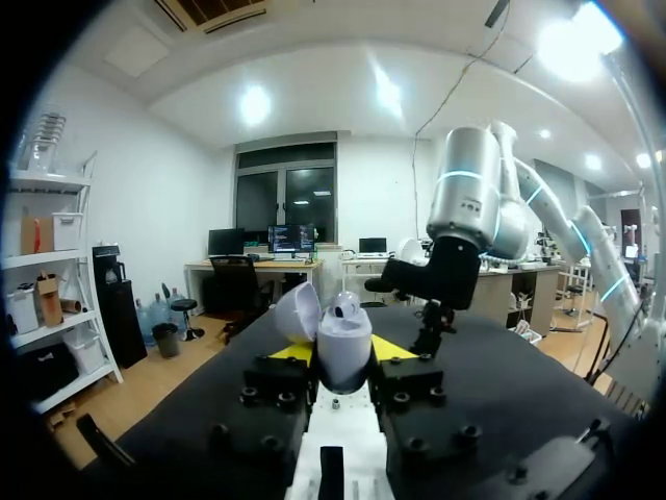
Is the point at <187, 252> nearer to the point the photo was taken from than the point at <326, 85>? True or false?
Answer:
False
Taking the point at <394, 274> as the reference, how far behind it is the point at <501, 316> in depth? [meters] Leave out the unit.
Answer:
1.08
What's the distance from my viewpoint to the point at <468, 399>? [meters] Leave out the unit.
Answer:
0.22
Distance from camera: which is greater, the point at <411, 401> or the point at <411, 134>?
Answer:
point at <411, 134>
